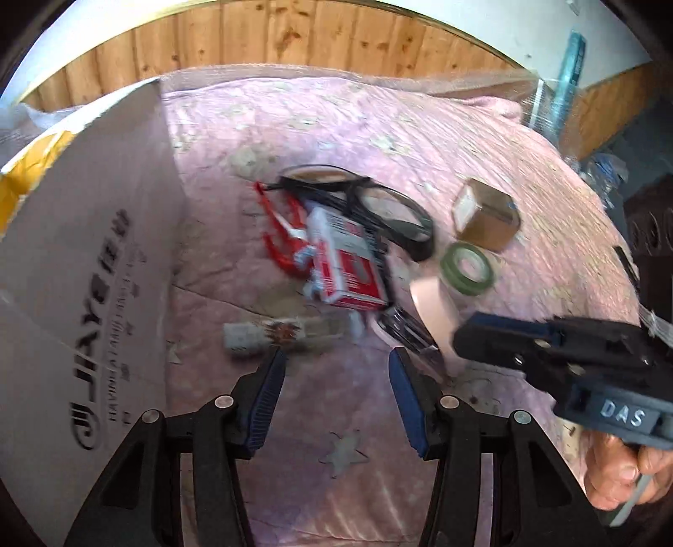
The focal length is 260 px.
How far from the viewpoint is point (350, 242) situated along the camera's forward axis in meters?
0.162

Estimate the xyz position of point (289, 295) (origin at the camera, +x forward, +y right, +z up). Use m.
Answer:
(0.166, -0.031, -0.007)

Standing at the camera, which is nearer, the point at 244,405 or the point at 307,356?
the point at 244,405

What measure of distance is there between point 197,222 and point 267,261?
77 millimetres

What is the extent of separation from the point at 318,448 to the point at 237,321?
0.294ft

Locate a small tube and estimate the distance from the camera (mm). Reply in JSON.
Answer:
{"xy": [286, 333], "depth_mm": 149}

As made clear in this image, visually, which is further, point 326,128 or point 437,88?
point 437,88

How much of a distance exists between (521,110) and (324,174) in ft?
2.828

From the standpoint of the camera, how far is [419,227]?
175 mm

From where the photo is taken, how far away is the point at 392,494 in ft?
0.350

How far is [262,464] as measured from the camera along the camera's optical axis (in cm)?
11.0

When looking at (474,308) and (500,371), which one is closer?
(500,371)

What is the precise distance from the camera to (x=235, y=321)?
0.152 meters

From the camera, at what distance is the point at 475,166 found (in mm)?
316

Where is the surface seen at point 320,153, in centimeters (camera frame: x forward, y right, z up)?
(26.2, -1.8, 14.6)

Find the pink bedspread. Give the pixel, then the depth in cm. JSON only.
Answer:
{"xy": [420, 139], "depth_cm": 32.8}

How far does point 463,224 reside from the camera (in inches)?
8.19

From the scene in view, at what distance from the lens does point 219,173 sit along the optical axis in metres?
0.226

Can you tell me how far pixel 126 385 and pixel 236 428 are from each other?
66 millimetres
